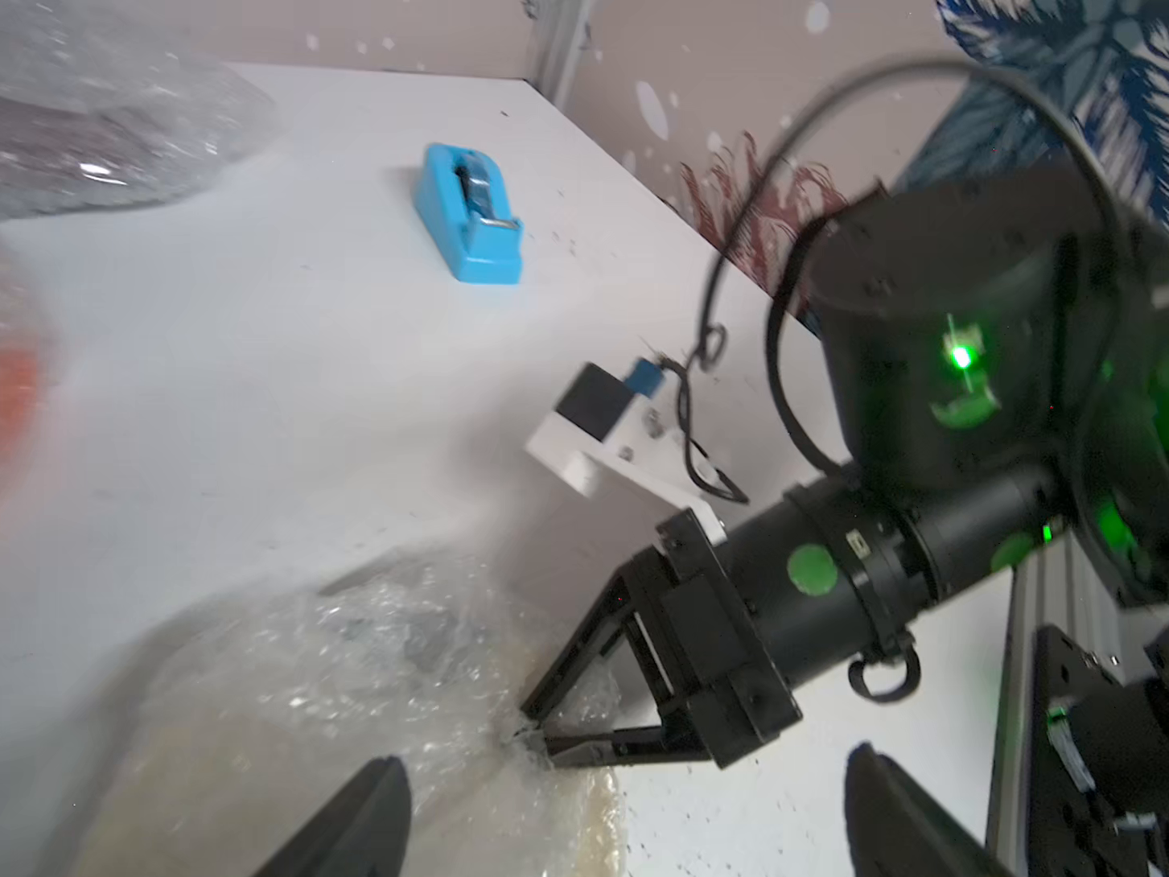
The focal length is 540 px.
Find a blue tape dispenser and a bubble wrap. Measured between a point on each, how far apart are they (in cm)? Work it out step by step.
Blue tape dispenser: pixel (459, 199), depth ≈ 38.8 cm
Bubble wrap: pixel (395, 661), depth ≈ 21.7 cm
Gap in the image plane ≈ 25.7 cm
Depth gap = 38.8 - 21.7 = 17.1 cm
Distance = √(gap in the image plane² + depth gap²) = √(25.7² + 17.1²) = 30.9 cm
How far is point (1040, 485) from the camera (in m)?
0.161
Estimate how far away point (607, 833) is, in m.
0.213
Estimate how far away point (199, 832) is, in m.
0.167
